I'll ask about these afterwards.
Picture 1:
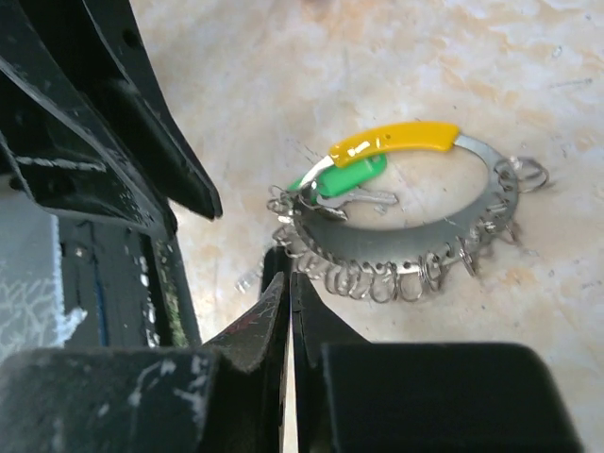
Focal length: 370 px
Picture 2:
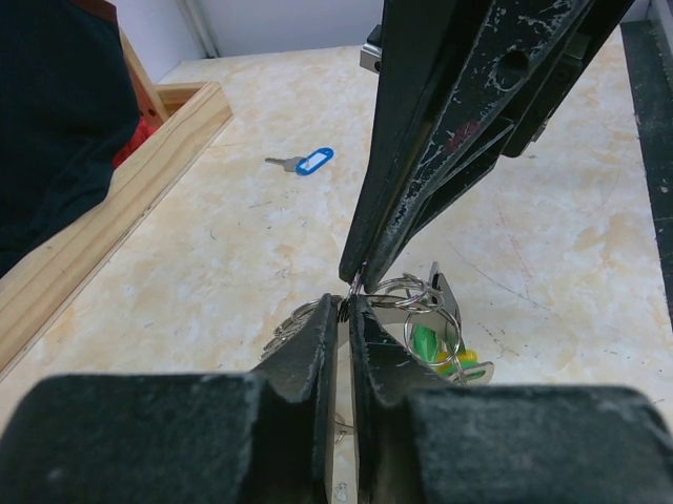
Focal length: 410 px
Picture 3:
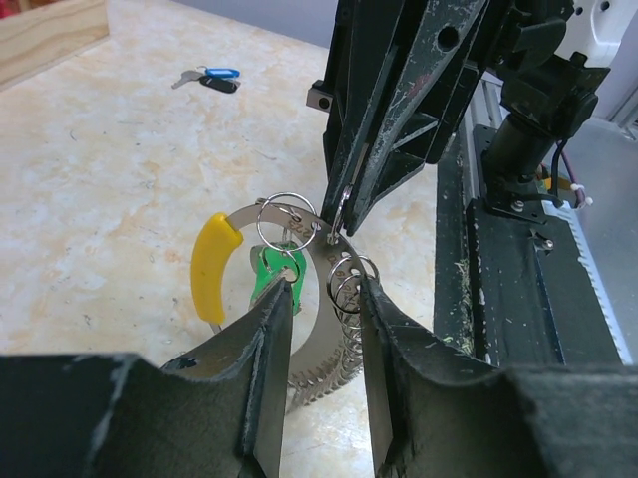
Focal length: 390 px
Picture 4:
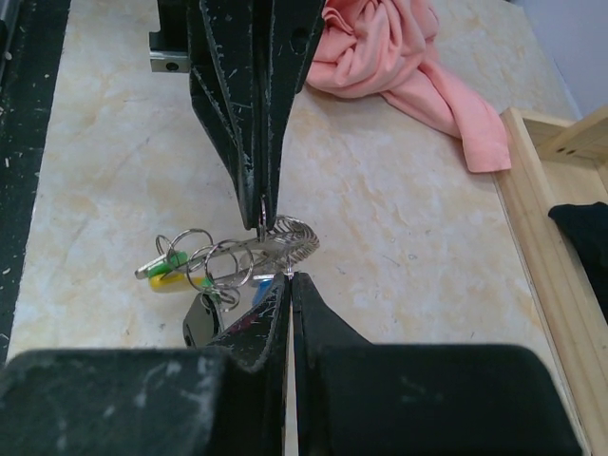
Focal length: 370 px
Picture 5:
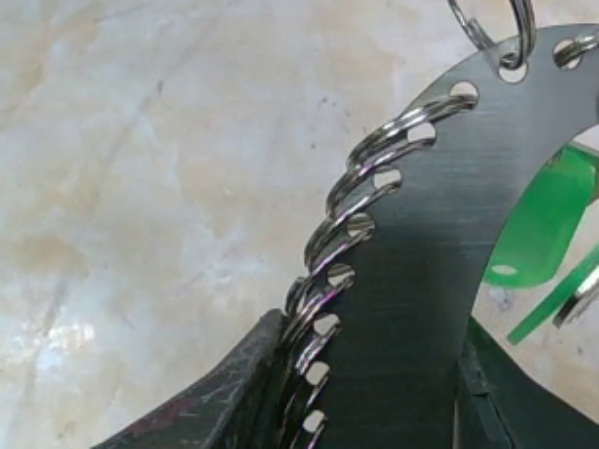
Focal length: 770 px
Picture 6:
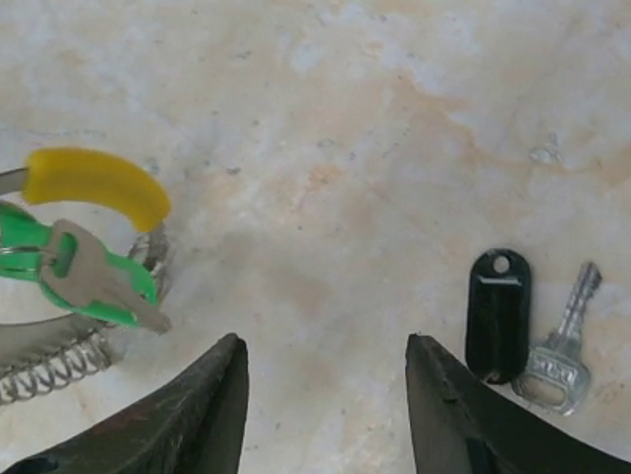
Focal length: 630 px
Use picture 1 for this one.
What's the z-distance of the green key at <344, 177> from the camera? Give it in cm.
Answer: approx. 24.3 centimeters
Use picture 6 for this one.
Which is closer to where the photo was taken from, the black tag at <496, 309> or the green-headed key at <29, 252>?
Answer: the green-headed key
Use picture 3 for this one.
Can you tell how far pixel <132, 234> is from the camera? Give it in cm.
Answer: approx. 30.0 centimeters
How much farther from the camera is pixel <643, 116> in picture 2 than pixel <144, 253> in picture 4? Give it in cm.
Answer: 11.8 centimeters
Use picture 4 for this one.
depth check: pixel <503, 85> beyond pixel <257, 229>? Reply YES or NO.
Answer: YES
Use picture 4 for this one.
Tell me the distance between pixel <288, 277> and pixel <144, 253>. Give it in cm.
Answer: approx. 16.7 centimeters
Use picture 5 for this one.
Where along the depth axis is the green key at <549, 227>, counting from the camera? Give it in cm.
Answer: approx. 13.9 centimeters
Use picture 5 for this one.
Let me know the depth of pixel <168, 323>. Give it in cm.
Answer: approx. 23.4 centimeters
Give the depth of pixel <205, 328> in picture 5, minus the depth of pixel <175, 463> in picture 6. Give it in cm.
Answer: 15.3 centimeters
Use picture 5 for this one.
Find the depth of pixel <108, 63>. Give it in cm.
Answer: approx. 28.8 centimeters
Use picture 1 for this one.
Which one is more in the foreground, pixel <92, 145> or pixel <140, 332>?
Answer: pixel <92, 145>
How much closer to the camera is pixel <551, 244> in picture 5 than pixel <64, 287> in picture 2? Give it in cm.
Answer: 22.4 centimeters
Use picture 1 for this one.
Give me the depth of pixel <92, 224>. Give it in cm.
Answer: approx. 37.8 centimeters
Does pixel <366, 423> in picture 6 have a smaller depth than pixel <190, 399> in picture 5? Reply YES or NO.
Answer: NO
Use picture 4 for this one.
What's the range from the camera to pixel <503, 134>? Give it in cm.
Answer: approx. 42.4 centimeters
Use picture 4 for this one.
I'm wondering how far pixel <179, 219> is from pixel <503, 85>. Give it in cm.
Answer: approx. 52.0 centimeters
